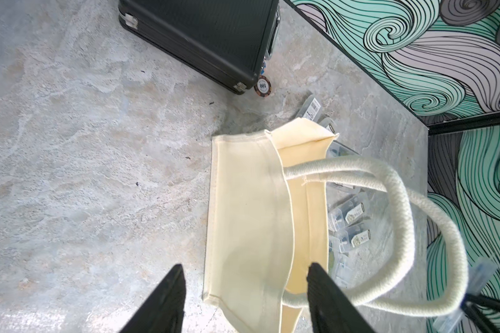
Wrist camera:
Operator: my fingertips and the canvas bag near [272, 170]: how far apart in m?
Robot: The straight-line distance between the gripper tips and the canvas bag is 0.155 metres.
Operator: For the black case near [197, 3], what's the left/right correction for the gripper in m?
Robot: The sideways correction needed to align the end effector with the black case is 0.071 metres left.
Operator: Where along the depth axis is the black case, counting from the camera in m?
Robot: In this image, the depth of the black case is roughly 0.316 metres.
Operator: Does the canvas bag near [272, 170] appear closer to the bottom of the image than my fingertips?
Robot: No.
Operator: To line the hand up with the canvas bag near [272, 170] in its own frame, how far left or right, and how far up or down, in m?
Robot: In the end effector's frame, pointing the fingers straight at the canvas bag near [272, 170] calls for a shift of 0.030 metres right and 0.044 metres down.
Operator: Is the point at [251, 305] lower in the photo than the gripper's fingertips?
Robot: Yes.
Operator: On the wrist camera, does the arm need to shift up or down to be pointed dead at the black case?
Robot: Aiming the end effector at the black case requires, in the camera image, a move up.
